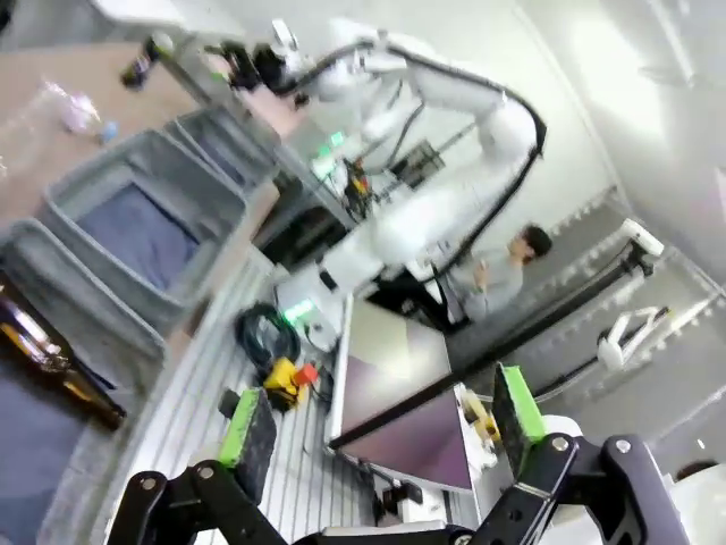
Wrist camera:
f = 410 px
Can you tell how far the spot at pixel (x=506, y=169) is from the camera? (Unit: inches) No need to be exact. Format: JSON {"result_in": 30}
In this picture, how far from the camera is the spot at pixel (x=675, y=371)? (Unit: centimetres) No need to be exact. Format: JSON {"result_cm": 214}
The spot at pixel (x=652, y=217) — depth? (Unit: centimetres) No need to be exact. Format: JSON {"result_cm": 297}
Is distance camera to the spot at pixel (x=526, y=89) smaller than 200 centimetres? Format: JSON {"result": false}
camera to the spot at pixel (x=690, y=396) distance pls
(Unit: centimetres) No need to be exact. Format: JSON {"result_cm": 196}
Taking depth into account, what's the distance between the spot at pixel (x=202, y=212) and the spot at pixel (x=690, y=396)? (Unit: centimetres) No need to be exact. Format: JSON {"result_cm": 283}
